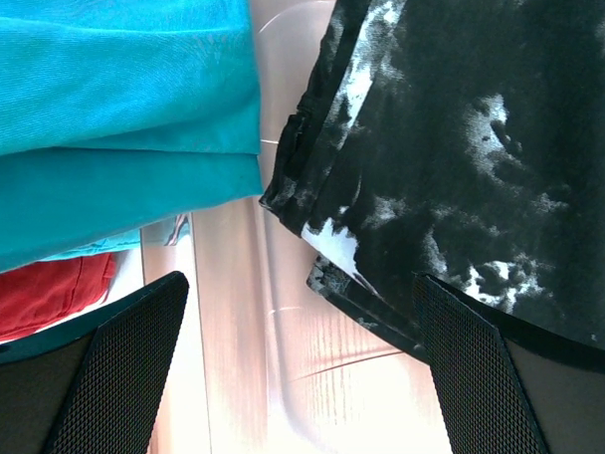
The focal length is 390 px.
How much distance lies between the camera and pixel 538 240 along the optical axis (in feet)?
0.595

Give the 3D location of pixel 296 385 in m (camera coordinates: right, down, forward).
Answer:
(-0.005, 0.112, 0.273)

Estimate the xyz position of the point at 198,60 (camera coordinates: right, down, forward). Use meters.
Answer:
(-0.039, -0.062, 0.146)

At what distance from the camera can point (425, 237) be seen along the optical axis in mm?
206

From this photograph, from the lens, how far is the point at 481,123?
18.5 cm

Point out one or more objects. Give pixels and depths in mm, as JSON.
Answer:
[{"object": "black white-speckled cloth trousers", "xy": [459, 140], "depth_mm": 191}]

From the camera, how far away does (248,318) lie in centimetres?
28.8

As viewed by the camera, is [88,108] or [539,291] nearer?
[88,108]

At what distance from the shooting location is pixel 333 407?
0.265 metres

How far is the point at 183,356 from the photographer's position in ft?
0.977

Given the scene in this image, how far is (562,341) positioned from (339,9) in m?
0.215

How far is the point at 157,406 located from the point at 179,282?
0.042 m

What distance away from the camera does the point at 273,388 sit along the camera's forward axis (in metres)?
0.279

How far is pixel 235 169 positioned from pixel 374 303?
4.67 inches

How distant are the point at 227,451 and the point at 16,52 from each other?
28.4 cm

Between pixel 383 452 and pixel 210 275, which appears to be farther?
pixel 210 275

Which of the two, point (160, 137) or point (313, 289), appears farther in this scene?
point (313, 289)

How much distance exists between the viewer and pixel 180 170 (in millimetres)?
152
